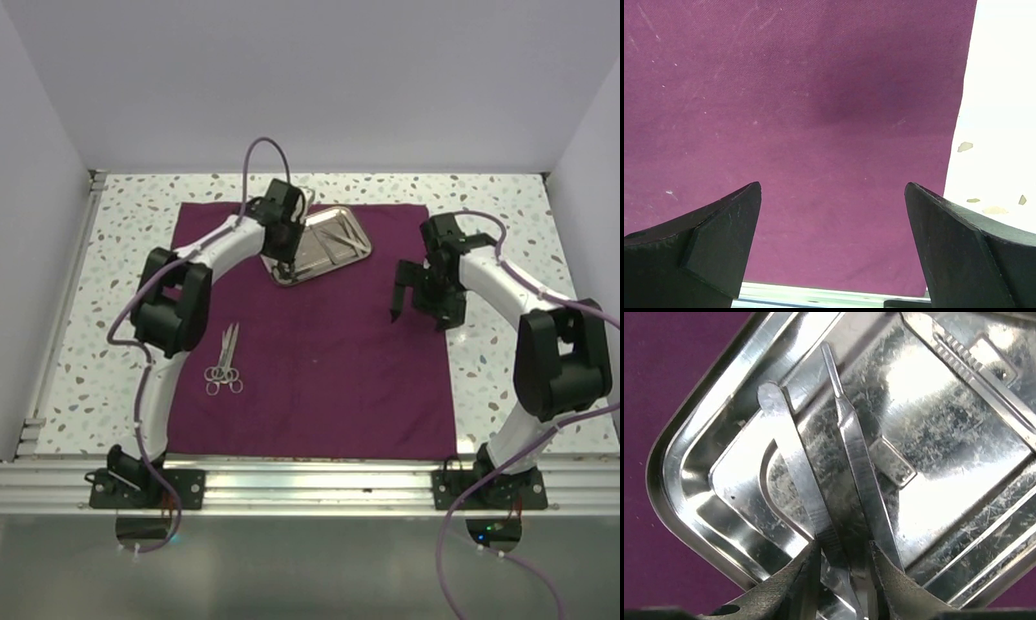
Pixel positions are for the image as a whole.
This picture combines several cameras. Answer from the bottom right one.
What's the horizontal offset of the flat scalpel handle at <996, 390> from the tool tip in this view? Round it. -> Right: 7 cm.
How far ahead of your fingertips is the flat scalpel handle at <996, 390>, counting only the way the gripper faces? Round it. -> About 4 cm.
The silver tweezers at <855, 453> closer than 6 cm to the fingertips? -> Yes.
